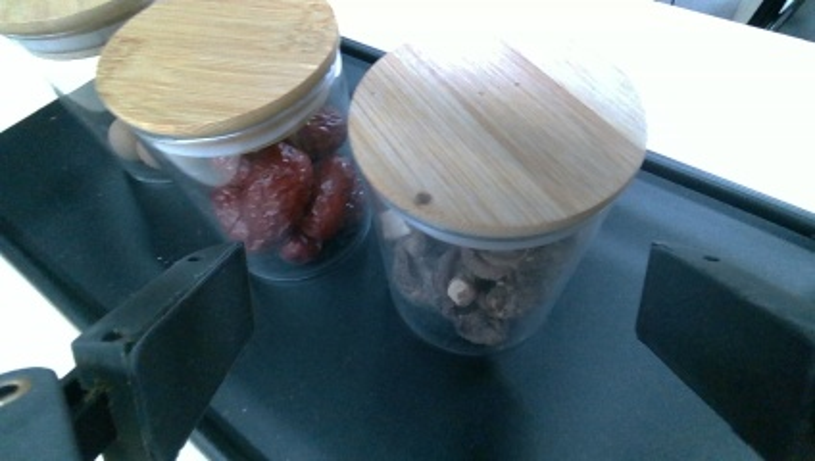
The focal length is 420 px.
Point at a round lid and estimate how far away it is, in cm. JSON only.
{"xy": [496, 125], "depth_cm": 9.4}
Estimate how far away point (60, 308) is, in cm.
16.7
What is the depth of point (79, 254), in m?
0.187
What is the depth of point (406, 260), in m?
0.110
